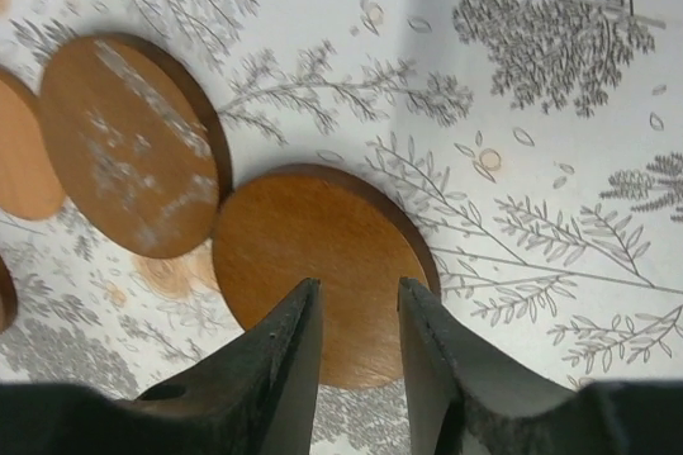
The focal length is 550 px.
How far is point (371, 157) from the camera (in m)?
0.213
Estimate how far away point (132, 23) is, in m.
0.234
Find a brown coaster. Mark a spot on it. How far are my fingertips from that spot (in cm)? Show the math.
Where the fingertips would meet: pixel (359, 290), depth ≈ 14.9 cm
Brown coaster: pixel (134, 141), depth ≈ 24.7 cm
Ahead = object depth - fingertip depth = 24.7 - 14.9 = 9.8 cm
Right of the fingertips ≈ -10.2 cm
Down from the fingertips ≈ -5.5 cm
Straight-line distance = √(ahead² + right² + down²) = √(9.8² + (-10.2)² + (-5.5)²) = 15.2 cm
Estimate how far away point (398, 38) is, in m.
0.188
